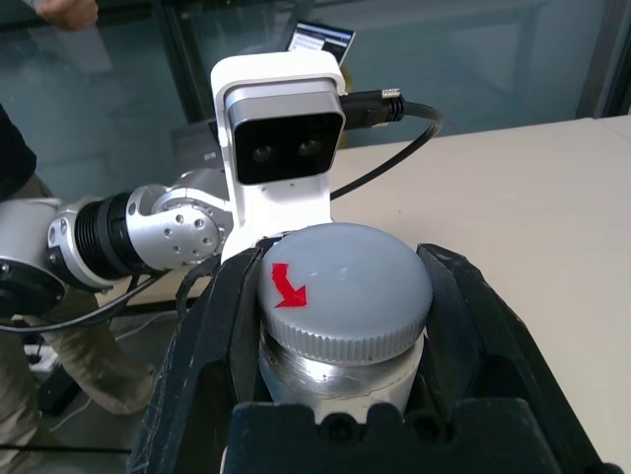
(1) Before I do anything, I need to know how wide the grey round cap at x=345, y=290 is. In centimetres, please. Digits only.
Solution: 4.8
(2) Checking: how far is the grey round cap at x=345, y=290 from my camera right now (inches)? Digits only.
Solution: 4.2
